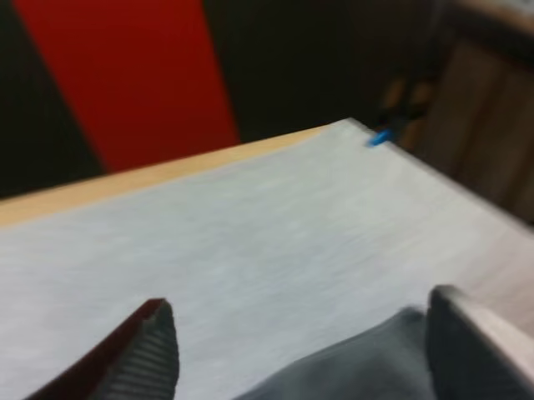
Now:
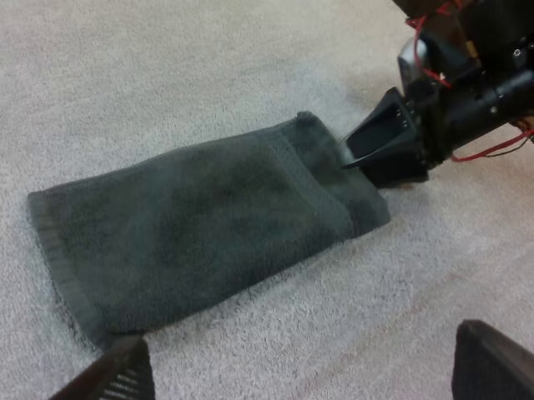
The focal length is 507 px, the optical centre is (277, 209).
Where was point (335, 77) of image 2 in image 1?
[432, 279]
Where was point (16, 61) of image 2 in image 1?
[133, 293]
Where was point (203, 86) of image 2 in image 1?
[305, 299]
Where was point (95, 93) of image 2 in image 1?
[206, 317]
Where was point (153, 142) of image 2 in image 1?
[264, 363]
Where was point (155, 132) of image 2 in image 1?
[265, 352]
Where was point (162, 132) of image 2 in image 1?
[272, 351]
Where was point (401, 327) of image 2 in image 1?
out of view
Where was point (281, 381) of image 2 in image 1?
out of view
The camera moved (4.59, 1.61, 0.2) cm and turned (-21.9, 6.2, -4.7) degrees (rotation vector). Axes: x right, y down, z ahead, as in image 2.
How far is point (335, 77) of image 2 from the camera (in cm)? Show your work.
Match in image 1: (432, 279)
Lens distortion: small
With the camera's turn undone = (432, 279) rotated by (21.9, -6.2, 4.7) degrees = (377, 93)
Parallax in x = 377 - 335 = 42 px
Pixels from centre = 377 - 277 = 100 px
Depth = (focal length · move right - pixels from centre · move ahead) / parallax = (507 · 4.59 - 100 · 0.2) / 42 = (2327.13 - 20) / 42 = 2307.13 / 42 = 54.9 cm
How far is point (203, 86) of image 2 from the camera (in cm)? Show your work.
Match in image 1: (305, 299)
Lens distortion: small
With the camera's turn undone = (305, 299) rotated by (21.9, -6.2, 4.7) degrees = (250, 103)
Parallax in x = 250 - 203 = 47 px
Pixels from centre = 250 - 277 = -27 px
Depth = (focal length · move right - pixels from centre · move ahead) / parallax = (507 · 4.59 - (-27) · 0.2) / 47 = (2327.13 - (-5.4)) / 47 = 2332.53 / 47 = 49.6 cm
